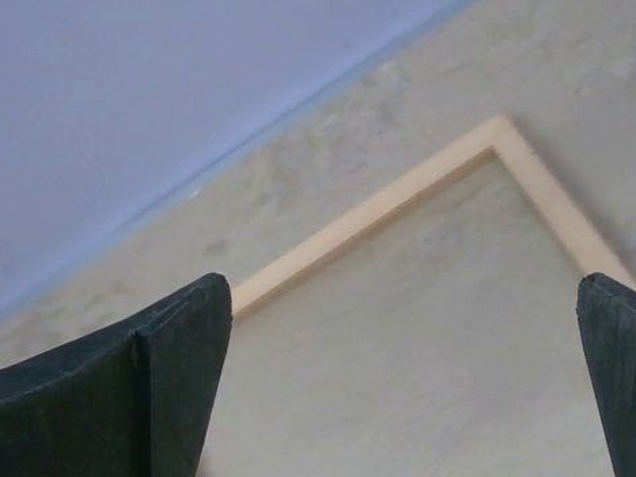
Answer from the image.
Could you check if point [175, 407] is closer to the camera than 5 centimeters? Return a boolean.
false

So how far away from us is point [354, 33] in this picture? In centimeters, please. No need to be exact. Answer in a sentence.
The distance from the camera to point [354, 33] is 49 centimeters.

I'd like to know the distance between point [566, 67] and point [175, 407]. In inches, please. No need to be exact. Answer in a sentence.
Measured point to point, point [566, 67] and point [175, 407] are 15 inches apart.

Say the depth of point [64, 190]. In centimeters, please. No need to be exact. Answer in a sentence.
The estimated depth of point [64, 190] from the camera is 54 centimeters.

